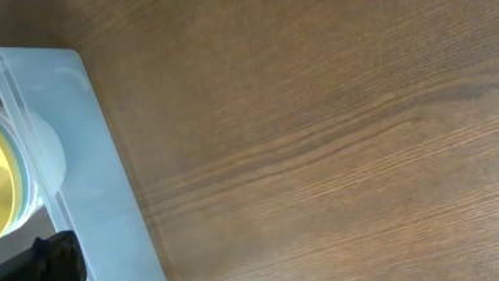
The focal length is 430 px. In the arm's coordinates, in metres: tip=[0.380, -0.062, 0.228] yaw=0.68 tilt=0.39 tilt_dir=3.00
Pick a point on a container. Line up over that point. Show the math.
Container: pixel (24, 86)
Going straight down, the gripper lands at: (372, 100)
Offset right in the picture: about -0.245 m
Offset up in the picture: about 0.010 m
Picture right, in the arm's axes = (cos(yaw), sin(yaw)) = (cos(0.68), sin(0.68)) = (0.778, 0.629)
Picture up, in the arm's axes = (-sin(yaw), cos(yaw)) = (-0.629, 0.778)
Move = offset right * picture right + offset up * picture up = -0.245 * (0.778, 0.629) + 0.010 * (-0.629, 0.778) = (-0.197, -0.146) m
Goal = tip + move = (0.380, -0.062) + (-0.197, -0.146) = (0.183, -0.208) m
Length of the move = sqrt((-0.197)^2 + (-0.146)^2) = 0.245 m
Lined up before moving (within 0.02 m)? 0.245 >= 0.02, so no
